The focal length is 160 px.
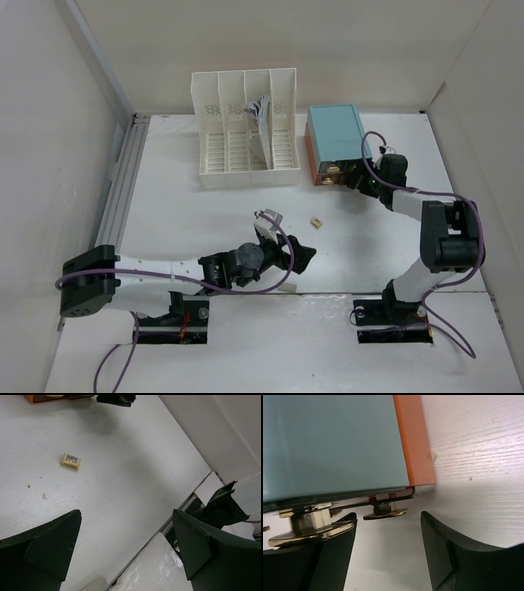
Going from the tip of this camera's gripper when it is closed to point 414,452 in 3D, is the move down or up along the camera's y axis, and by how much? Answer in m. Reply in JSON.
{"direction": "up", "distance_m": 0.048}

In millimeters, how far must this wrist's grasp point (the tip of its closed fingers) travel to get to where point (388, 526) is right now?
41

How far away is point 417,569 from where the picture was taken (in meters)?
0.17

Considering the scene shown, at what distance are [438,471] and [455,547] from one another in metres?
0.10

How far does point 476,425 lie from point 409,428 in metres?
0.07

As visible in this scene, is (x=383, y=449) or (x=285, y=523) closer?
(x=383, y=449)

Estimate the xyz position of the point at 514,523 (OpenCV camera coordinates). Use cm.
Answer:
(9.9, 2.4, 13.1)

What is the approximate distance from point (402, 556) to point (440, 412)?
155 millimetres

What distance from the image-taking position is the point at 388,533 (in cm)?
18.7

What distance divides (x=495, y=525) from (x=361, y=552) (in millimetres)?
156

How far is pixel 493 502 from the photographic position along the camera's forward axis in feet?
0.45

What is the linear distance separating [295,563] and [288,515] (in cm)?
1.8

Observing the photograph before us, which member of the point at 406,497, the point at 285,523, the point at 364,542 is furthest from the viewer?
the point at 285,523

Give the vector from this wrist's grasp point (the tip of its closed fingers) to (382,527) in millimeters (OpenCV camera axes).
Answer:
(-8, 19, 41)

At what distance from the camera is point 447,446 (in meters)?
0.15

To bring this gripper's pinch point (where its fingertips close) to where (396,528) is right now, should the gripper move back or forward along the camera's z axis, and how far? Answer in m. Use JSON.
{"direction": "forward", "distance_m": 0.032}

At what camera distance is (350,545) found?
0.13 m

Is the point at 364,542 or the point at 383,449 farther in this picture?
the point at 364,542

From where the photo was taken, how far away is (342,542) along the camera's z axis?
106 mm

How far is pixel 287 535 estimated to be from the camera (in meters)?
0.07

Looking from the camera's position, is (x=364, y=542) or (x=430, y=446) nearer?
(x=430, y=446)

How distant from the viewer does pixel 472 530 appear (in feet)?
0.48

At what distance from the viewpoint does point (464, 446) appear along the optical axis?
0.14 m

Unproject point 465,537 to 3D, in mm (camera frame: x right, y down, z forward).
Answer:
(38, 23, 85)

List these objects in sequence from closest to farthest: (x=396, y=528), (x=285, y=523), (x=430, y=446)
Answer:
1. (x=430, y=446)
2. (x=396, y=528)
3. (x=285, y=523)

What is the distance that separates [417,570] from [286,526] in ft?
0.79

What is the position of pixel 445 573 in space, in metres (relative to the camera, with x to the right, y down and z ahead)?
(0.025, 0.039, 0.079)
